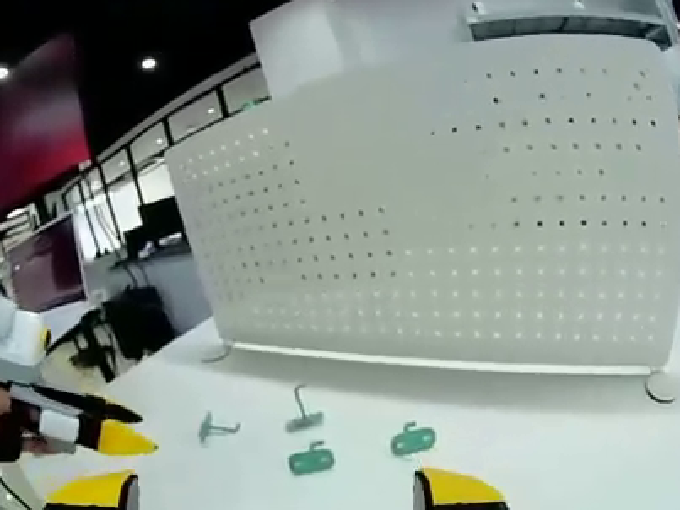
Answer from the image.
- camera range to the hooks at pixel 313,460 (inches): 11.6
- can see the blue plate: No
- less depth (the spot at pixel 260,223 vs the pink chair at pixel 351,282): Can't see any pink chair
